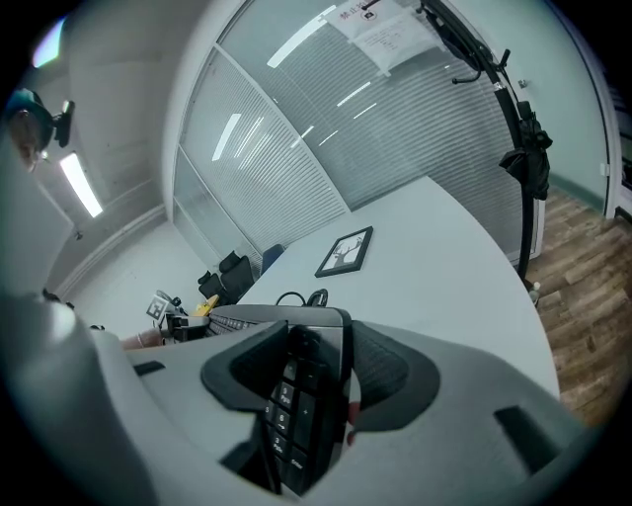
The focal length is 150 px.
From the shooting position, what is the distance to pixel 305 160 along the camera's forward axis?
2.533 feet

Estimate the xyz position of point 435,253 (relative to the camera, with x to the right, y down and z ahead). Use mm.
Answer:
(217, 12, 228)

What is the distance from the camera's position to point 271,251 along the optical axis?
1221 mm

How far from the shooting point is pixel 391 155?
592 mm

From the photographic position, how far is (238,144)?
2.843ft

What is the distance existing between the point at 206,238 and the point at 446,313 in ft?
8.815

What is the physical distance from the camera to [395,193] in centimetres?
62.8

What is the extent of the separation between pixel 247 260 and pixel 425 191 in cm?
172.4

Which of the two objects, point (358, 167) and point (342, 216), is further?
point (342, 216)

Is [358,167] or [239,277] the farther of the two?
[239,277]

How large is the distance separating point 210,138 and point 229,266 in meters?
1.384

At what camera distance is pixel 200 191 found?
1.382 meters

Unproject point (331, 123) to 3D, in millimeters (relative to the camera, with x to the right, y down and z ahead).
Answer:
(71, -615, 608)

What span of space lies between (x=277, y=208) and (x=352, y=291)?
0.931m

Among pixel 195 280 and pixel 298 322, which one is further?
pixel 195 280

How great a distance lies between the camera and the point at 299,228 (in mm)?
1093

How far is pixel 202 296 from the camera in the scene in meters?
2.694

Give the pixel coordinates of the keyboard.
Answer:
(302,396)
